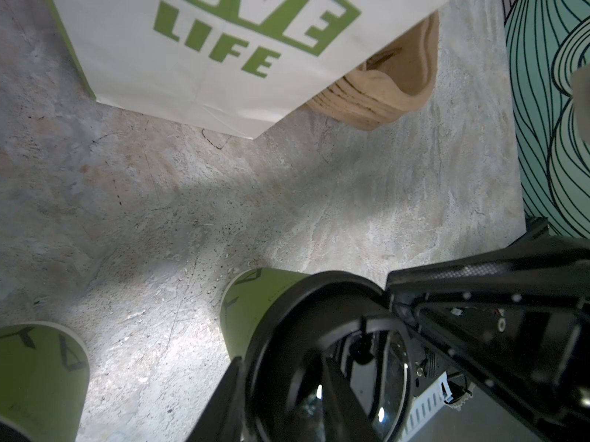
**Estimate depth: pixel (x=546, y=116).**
Depth: 17.8 inches.

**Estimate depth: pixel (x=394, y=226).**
Depth: 11.4 inches.

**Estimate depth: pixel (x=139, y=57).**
Depth: 4.1 inches.

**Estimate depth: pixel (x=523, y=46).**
Depth: 17.8 inches.

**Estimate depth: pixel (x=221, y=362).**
Depth: 7.6 inches.

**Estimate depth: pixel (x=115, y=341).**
Depth: 6.2 inches.

